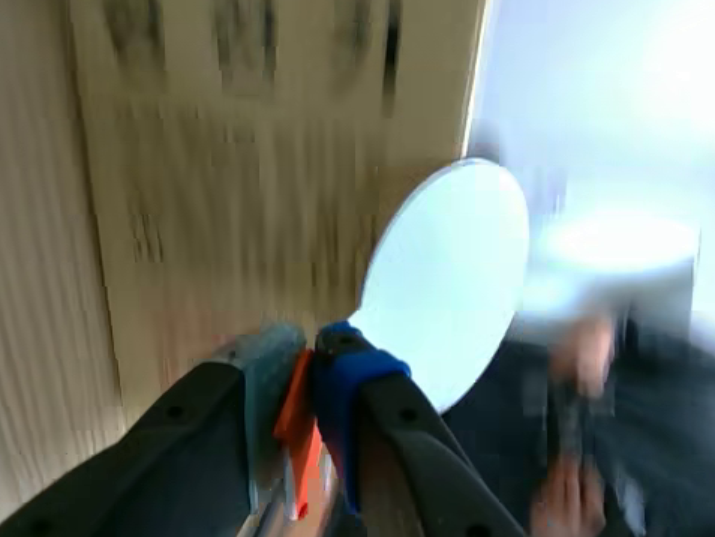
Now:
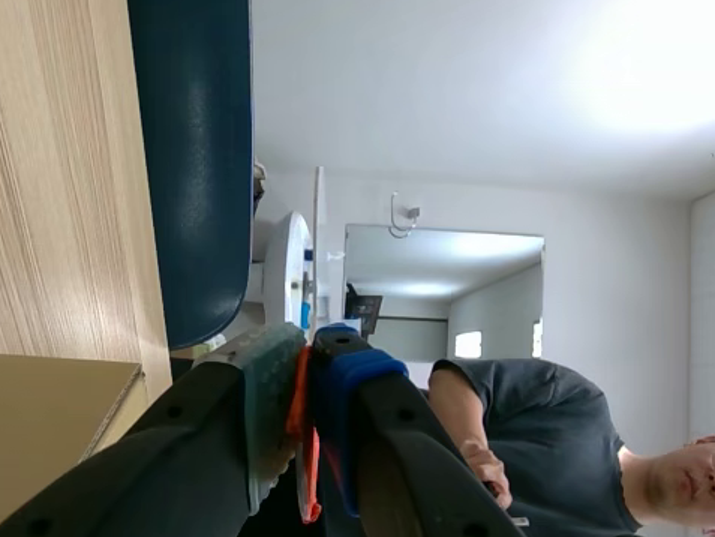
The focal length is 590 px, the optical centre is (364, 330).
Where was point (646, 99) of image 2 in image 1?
out of view
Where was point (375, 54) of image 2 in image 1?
[553, 6]
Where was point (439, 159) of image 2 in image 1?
[599, 136]
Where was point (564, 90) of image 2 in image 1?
out of view
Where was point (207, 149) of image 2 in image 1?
out of view
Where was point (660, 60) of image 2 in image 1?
out of view
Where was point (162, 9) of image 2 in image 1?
out of view
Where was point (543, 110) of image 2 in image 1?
out of view
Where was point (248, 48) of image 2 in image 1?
out of view
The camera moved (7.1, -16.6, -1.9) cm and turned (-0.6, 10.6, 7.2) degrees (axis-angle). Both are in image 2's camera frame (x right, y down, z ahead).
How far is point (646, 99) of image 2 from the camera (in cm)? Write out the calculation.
In image 1: out of view, so can't triangulate
Depth by eye ~ 187.0 cm
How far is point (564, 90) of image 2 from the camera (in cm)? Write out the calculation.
In image 1: out of view, so can't triangulate
Depth by eye ~ 185.0 cm
